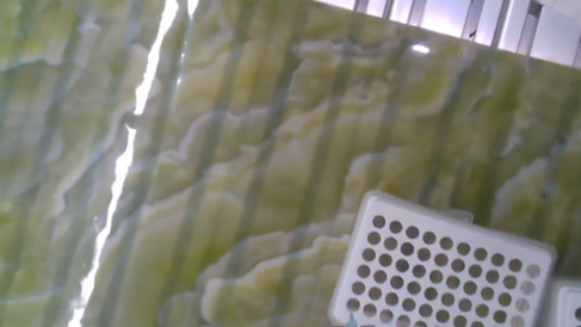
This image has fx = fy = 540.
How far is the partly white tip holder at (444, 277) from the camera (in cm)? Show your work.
Actual size: about 11.6 cm
Edge pixels: (347, 254), (540, 309)
Size in the image = sqrt((540 - 347)^2 + (309 - 254)^2) = 201 px
Distance = focal length * actual size / size in the image = 540 * 11.6 / 201 = 31.2 cm
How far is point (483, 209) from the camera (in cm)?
37.3
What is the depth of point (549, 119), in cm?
37.2
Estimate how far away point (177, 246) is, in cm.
38.4
